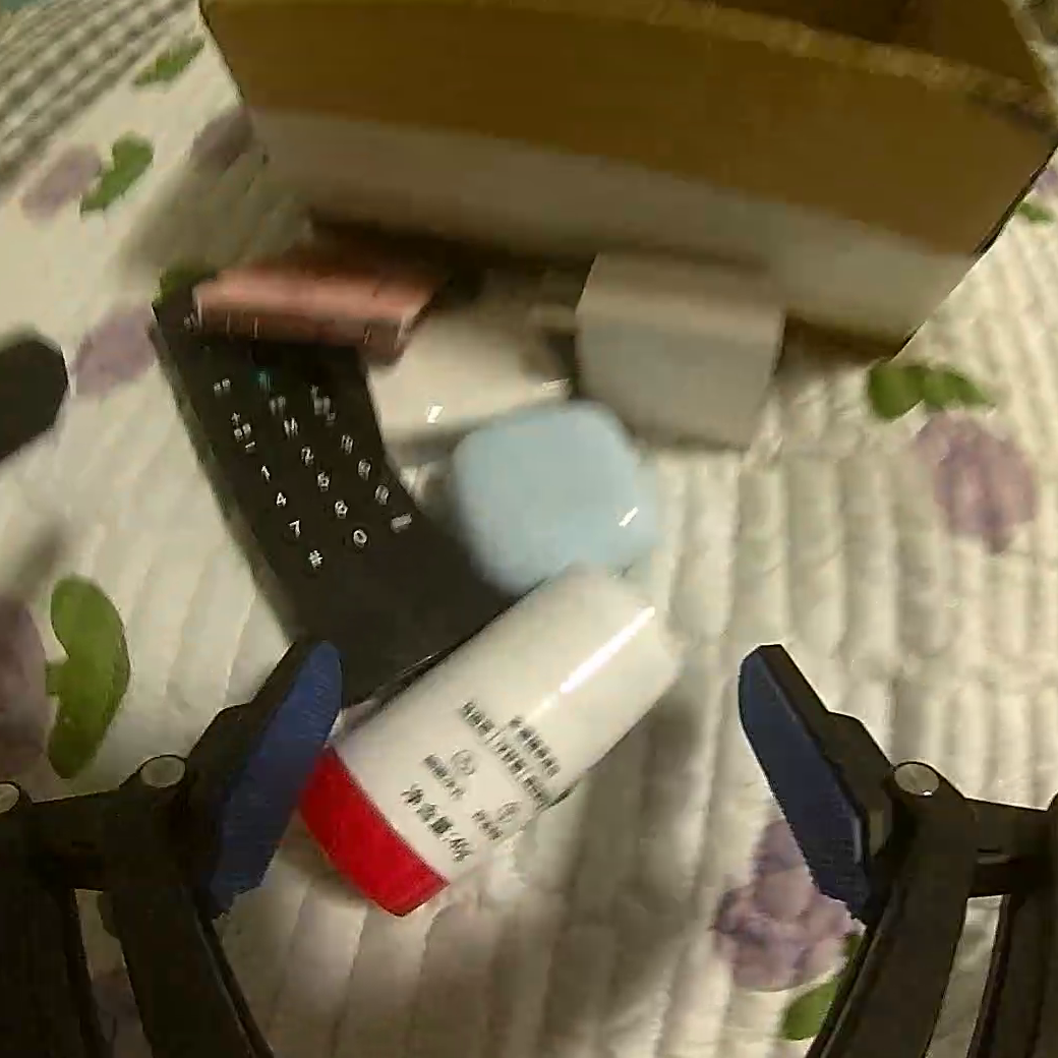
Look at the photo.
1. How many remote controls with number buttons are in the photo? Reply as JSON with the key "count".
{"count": 1}
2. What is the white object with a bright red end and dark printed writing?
It is a plastic bottle or tube with a red cap.
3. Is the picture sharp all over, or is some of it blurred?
Some of it is blurred, especially the objects near the cardboard box.
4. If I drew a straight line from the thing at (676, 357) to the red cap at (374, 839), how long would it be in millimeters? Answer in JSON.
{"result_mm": 129}
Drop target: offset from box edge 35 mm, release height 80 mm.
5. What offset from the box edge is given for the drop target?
The offset from the box edge is 35 mm.
